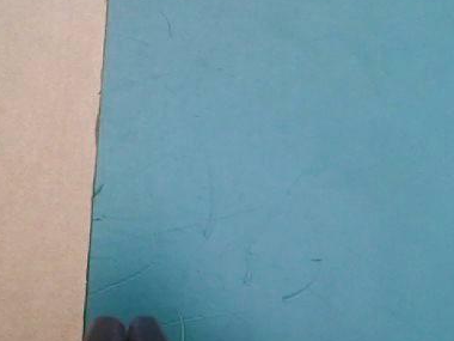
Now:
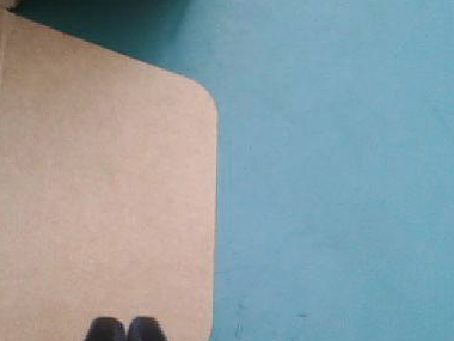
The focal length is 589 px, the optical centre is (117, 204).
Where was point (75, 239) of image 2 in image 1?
[68, 186]
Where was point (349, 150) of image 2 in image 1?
[367, 77]
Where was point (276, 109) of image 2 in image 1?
[285, 35]
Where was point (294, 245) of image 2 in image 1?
[307, 184]
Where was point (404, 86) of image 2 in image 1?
[428, 4]
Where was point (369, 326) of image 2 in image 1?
[391, 268]
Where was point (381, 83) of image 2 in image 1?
[402, 0]
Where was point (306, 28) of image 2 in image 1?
out of view
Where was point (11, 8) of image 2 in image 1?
out of view
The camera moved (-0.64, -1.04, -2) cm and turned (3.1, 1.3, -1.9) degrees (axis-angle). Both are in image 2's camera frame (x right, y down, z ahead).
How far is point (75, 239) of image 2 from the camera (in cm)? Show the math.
Same point in image 1: (68, 186)
Lens distortion: small
Corrected for the turn = (68, 186) rotated by (-3.1, -1.3, 1.9) degrees = (55, 216)
Parallax in y = 216 - 239 = -23 px
Pixels from centre = 216 - 204 = 12 px
Depth = (focal length * move down - pixels from centre * move ahead) / parallax = (589 * (-1.04) - 12 * (-2)) / (-23) = (-612.56 - (-24)) / (-23) = -588.56 / (-23) = 25.6 cm
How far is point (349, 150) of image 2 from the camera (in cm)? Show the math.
Same point in image 1: (367, 77)
Lens distortion: small
Corrected for the turn = (367, 77) rotated by (-3.1, -1.3, 1.9) degrees = (353, 119)
Parallax in y = 119 - 150 = -31 px
Pixels from centre = 119 - 204 = -85 px
Depth = (focal length * move down - pixels from centre * move ahead) / parallax = (589 * (-1.04) - (-85) * (-2)) / (-31) = (-612.56 - 170) / (-31) = -782.56 / (-31) = 25.2 cm
